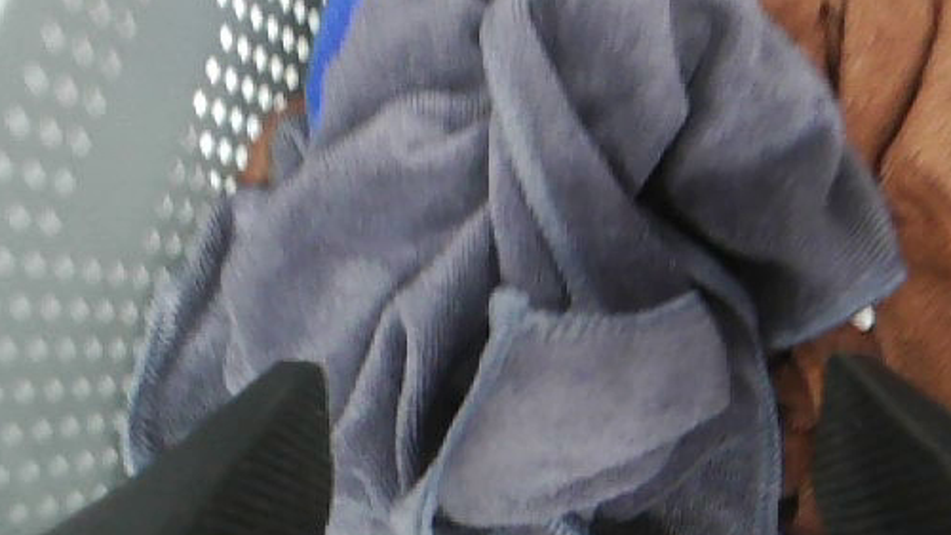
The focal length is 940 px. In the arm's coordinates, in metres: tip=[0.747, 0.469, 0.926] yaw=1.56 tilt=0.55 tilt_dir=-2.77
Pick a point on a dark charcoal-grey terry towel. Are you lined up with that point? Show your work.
Dark charcoal-grey terry towel: pixel (573, 240)
Going straight down, the gripper lands at: (627, 391)
Offset right in the image ≈ -0.018 m
Offset up in the image ≈ 0.032 m
Image right, in the arm's axes = (cos(yaw), sin(yaw)) = (cos(1.56), sin(1.56)) = (0.011, 1.000)
Image up, in the arm's axes = (-sin(yaw), cos(yaw)) = (-1.000, 0.011)
Move = offset right · image right + offset up · image up = -0.018 · (0.011, 1.000) + 0.032 · (-1.000, 0.011) = (-0.032, -0.018) m
Target = tip + move = (0.747, 0.469) + (-0.032, -0.018) = (0.715, 0.451) m
Length of the move = √((-0.032)² + (-0.018)²) = 0.037 m
Lined up (within 0.02 m)? 0.037 ≥ 0.02, so no
